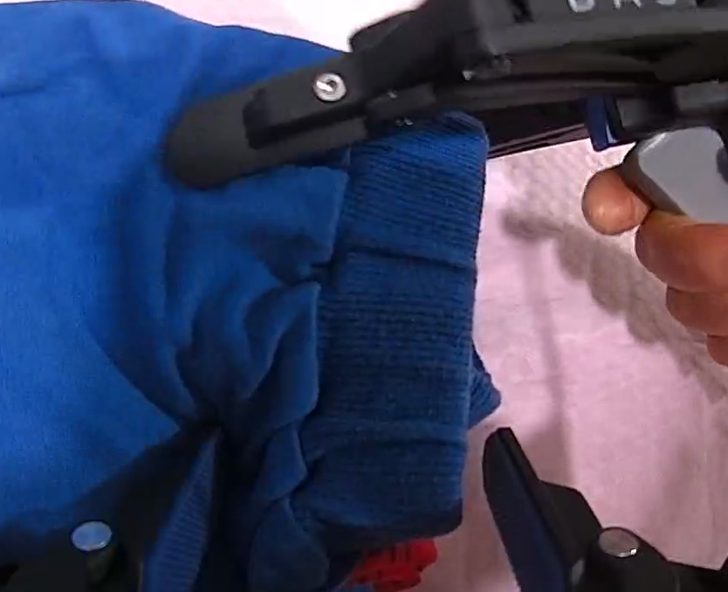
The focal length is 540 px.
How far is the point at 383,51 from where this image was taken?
0.290ft

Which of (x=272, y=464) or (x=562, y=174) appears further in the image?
(x=562, y=174)

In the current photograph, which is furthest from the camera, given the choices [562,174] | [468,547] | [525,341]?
[562,174]

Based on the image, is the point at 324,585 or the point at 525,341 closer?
the point at 324,585

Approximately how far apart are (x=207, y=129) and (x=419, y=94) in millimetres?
45

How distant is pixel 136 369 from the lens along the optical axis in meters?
0.105

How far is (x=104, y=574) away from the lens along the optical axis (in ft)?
0.209

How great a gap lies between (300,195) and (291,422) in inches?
1.85

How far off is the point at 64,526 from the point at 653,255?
150 mm

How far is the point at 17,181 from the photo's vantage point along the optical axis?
0.357 feet

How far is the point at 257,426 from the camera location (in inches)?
4.06

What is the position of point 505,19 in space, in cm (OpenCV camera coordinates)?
(2.0, -3.8, 6.5)

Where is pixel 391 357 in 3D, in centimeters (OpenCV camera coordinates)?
(0.5, 1.2, 10.2)

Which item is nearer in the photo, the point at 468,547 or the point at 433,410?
the point at 433,410

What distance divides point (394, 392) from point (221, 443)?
0.038m

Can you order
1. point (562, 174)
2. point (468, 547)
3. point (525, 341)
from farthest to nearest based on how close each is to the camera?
point (562, 174) > point (525, 341) > point (468, 547)

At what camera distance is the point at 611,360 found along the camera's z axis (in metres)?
0.183

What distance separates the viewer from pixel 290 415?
10.0 centimetres

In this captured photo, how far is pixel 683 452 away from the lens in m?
0.176

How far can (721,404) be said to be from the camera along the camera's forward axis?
194mm

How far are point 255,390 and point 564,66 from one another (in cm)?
8.1

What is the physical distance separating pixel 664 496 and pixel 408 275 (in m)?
0.140

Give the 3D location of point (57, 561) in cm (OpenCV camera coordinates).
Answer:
(-4.5, 3.9, 6.2)
